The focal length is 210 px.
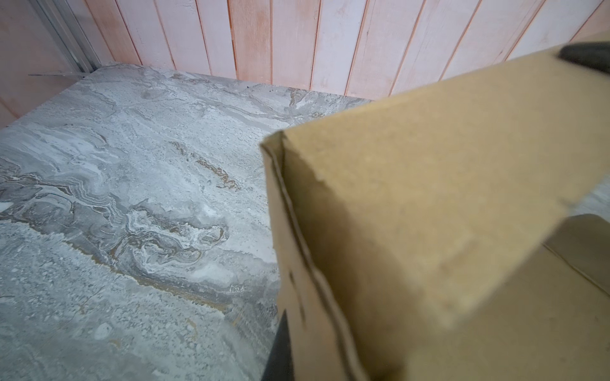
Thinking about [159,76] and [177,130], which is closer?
[177,130]

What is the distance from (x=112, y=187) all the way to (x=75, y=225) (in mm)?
46

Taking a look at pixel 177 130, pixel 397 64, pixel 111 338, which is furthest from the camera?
pixel 397 64

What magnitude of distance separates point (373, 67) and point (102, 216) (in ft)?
1.351

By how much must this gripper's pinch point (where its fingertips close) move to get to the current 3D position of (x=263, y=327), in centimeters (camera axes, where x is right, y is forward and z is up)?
(-2.6, 7.1, -4.4)

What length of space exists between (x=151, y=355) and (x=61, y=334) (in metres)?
0.069

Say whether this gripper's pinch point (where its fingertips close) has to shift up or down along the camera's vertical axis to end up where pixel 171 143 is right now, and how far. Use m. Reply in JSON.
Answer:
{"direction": "up", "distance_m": 0.116}

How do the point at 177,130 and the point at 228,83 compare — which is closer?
the point at 177,130

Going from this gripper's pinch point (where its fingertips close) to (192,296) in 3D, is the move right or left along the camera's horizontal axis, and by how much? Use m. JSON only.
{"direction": "left", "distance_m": 0.086}

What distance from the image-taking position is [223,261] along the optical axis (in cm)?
19.3

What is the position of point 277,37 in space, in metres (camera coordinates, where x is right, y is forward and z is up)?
(-0.034, 0.346, 0.241)

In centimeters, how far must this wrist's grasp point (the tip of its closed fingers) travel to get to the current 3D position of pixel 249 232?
12.9

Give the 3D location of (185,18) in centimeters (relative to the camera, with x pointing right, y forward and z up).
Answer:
(-18.3, 34.6, 26.9)

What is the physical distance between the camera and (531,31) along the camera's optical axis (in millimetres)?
297

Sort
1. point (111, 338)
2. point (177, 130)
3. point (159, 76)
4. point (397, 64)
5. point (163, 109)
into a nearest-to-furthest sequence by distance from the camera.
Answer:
point (111, 338) < point (177, 130) < point (163, 109) < point (397, 64) < point (159, 76)

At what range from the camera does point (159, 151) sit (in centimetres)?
27.0

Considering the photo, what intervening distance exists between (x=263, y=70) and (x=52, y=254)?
0.360 metres

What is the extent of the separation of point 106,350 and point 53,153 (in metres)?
0.243

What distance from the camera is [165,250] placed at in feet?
0.643

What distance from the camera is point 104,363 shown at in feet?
0.479

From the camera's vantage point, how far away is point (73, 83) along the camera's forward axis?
1.167 ft

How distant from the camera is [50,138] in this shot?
27.0cm

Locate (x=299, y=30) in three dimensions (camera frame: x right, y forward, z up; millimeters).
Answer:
(1, 336, 244)

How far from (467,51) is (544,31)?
89mm

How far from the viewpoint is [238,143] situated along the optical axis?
0.289 meters

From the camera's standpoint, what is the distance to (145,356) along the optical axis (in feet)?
0.492

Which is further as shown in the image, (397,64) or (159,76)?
(159,76)
